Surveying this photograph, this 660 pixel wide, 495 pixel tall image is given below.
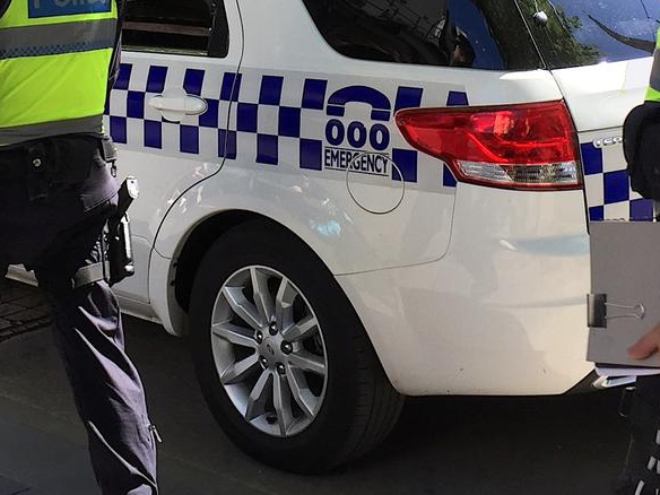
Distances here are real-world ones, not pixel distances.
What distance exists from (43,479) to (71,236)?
42.4 inches

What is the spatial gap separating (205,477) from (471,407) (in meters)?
1.01

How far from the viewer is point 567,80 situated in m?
3.98

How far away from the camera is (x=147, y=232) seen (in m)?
4.70

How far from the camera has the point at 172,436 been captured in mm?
4841

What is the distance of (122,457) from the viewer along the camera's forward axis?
11.8 feet

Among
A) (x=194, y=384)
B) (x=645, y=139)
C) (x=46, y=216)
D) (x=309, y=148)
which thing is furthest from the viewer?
(x=194, y=384)

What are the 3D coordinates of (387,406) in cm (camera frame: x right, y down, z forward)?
(16, 45, 435)

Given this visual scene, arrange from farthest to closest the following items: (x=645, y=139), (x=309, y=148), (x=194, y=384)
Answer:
(x=194, y=384), (x=309, y=148), (x=645, y=139)

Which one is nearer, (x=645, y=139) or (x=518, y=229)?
(x=645, y=139)

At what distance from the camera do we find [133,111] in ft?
15.4

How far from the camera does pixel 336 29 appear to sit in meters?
4.27

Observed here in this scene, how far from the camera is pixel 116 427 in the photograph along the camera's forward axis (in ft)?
11.8

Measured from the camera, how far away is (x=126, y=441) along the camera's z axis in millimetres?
3595

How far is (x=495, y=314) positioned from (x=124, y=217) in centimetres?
100

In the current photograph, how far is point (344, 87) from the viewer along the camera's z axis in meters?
4.17

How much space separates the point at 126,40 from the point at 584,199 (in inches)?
64.8

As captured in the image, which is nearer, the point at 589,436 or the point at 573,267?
the point at 573,267

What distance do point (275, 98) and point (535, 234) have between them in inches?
34.2

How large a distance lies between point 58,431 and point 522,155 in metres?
1.84

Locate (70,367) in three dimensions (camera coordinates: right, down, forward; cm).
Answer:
(-61, 29, 362)

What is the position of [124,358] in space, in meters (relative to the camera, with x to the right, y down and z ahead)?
(-0.49, 0.26, 3.63)
